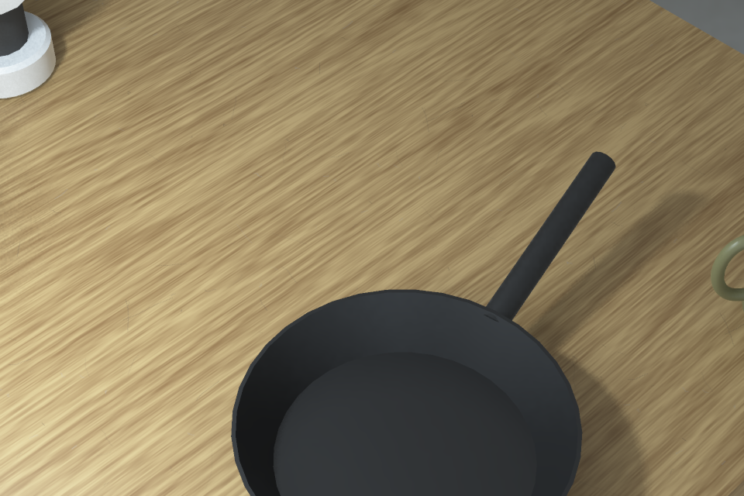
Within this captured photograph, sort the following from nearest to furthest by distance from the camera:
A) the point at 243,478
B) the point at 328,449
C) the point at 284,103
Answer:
1. the point at 243,478
2. the point at 328,449
3. the point at 284,103

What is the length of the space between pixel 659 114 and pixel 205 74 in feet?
1.338

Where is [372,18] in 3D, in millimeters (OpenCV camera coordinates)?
(0, -217, 1337)

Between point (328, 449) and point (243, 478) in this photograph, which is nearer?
point (243, 478)

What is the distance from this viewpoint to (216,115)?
124.3 centimetres

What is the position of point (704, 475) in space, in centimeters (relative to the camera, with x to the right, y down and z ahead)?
(23.4, 16.0, 99.6)

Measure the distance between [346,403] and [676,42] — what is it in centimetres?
51.7

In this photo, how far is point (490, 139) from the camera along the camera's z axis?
4.021 ft

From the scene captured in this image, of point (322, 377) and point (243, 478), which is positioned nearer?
point (243, 478)

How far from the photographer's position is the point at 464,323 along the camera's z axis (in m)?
1.047

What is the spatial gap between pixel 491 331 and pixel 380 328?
0.083 meters

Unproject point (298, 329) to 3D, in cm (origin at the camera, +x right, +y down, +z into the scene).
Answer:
(-5.3, 5.9, 102.9)

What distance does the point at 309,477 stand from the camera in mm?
987

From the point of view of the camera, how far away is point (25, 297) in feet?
3.608

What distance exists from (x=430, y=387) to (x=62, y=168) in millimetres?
383

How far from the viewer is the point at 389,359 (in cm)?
105.7

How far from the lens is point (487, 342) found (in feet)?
3.418

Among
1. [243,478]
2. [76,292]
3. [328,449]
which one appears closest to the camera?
[243,478]

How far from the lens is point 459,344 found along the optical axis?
41.41 inches

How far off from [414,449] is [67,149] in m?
0.425

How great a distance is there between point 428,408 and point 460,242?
0.170 meters

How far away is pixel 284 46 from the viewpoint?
1307 millimetres
